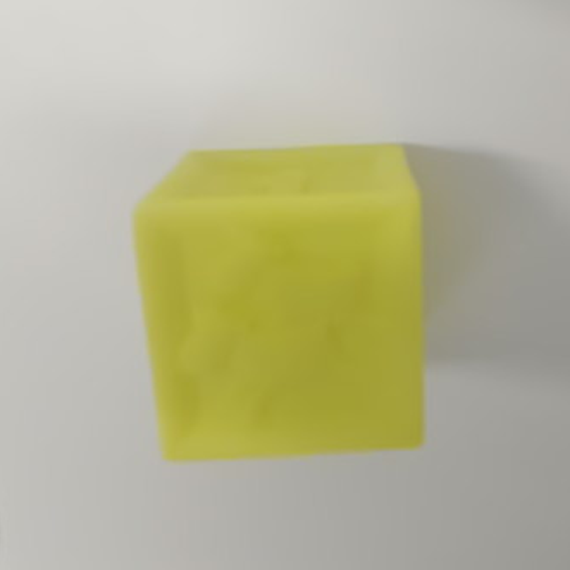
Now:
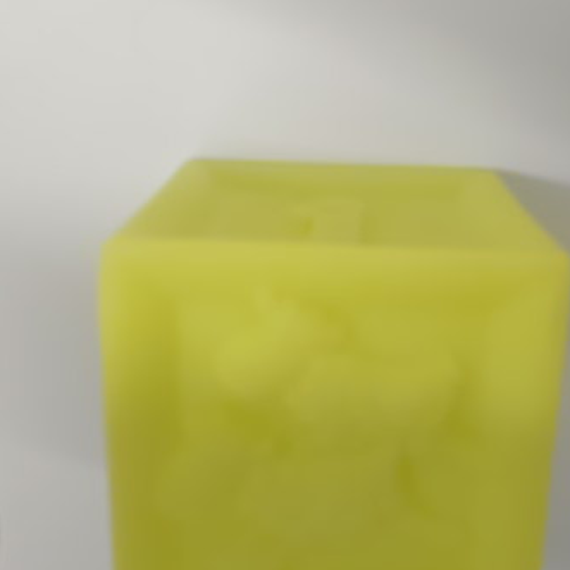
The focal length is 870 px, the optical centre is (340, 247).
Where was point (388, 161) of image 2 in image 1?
[326, 144]
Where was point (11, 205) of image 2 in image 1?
[64, 197]
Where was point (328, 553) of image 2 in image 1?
[288, 393]
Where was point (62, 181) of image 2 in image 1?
[99, 177]
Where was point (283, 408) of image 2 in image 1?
[252, 303]
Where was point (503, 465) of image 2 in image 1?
[391, 329]
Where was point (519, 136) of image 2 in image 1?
[416, 120]
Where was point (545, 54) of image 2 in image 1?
[427, 61]
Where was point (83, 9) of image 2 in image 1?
[104, 55]
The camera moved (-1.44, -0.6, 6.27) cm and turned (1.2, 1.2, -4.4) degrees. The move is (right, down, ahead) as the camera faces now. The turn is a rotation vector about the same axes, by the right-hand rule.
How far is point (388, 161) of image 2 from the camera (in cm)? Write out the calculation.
In image 1: (326, 144)
Lens distortion: small
Corrected for the turn = (326, 144) rotated by (-1.2, -1.2, 4.4) degrees = (315, 161)
Disparity in x = 315 - 388 = -73 px
Pixels from centre = 315 - 340 = -25 px
Depth = (focal length * move right - pixels from centre * move ahead) / disparity = (870 * (-1.44) - (-25) * 6.27) / (-73) = (-1252.8 - (-156.75)) / (-73) = -1096.05 / (-73) = 15.0 cm
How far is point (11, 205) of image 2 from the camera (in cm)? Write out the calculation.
In image 1: (64, 197)
Lens distortion: small
Corrected for the turn = (64, 197) rotated by (-1.2, -1.2, 4.4) degrees = (48, 193)
Disparity in x = 48 - 11 = 37 px
Pixels from centre = 48 - 340 = -292 px
Depth = (focal length * move right - pixels from centre * move ahead) / disparity = (870 * (-1.44) - (-292) * 6.27) / 37 = (-1252.8 - (-1830.84)) / 37 = 578.04 / 37 = 15.6 cm
